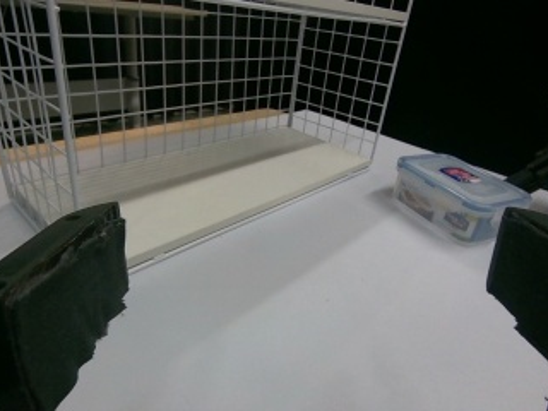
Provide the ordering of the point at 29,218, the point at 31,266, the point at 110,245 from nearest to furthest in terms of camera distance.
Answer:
the point at 31,266 < the point at 110,245 < the point at 29,218

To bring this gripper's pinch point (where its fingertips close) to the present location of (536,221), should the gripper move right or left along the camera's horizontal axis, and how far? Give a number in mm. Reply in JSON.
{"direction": "right", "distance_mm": 47}

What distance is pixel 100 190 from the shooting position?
353 mm

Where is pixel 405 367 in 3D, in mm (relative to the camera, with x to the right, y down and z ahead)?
(84, 103, 236)

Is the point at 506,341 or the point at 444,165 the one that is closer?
the point at 506,341

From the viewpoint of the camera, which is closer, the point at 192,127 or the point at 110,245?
the point at 110,245

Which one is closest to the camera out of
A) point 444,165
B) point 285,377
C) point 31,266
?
point 31,266

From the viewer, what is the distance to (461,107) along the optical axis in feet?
2.61

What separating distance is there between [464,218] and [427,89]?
1.844 feet

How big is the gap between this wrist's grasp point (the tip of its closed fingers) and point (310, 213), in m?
0.28

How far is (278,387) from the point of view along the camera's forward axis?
0.697 feet

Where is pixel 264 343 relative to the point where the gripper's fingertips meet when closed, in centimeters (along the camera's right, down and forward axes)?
(-1.5, 8.1, 12.6)

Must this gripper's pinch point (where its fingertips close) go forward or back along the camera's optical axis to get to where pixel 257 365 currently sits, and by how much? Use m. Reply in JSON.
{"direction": "forward", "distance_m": 0.111}

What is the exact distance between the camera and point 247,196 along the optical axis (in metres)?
0.38

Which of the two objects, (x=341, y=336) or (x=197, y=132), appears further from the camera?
(x=197, y=132)

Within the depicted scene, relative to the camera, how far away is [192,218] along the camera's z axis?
333 millimetres

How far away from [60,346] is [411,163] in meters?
0.41

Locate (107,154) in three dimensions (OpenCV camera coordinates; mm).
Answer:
(-189, -57, 419)

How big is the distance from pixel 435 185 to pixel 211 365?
286mm

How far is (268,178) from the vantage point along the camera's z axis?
423 millimetres

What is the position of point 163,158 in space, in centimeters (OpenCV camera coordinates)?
(-12.9, -5.5, 43.5)

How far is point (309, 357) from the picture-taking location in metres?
0.23

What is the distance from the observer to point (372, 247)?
0.35 meters

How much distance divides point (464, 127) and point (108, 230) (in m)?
0.87

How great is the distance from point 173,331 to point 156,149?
27.1cm

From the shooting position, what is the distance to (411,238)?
0.38 m

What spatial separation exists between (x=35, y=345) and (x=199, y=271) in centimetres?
23.6
